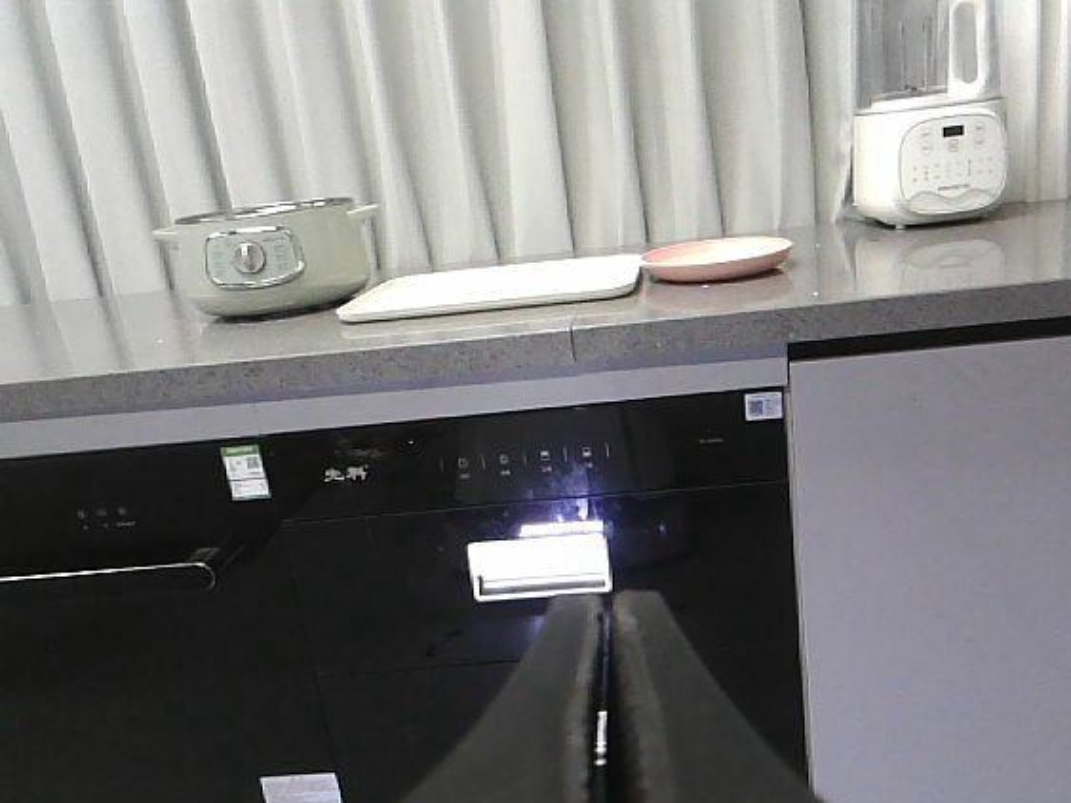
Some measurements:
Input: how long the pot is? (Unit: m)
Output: 0.25 metres.
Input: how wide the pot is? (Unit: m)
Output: 0.13 metres.
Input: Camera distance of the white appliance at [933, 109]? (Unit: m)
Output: 1.32 metres.
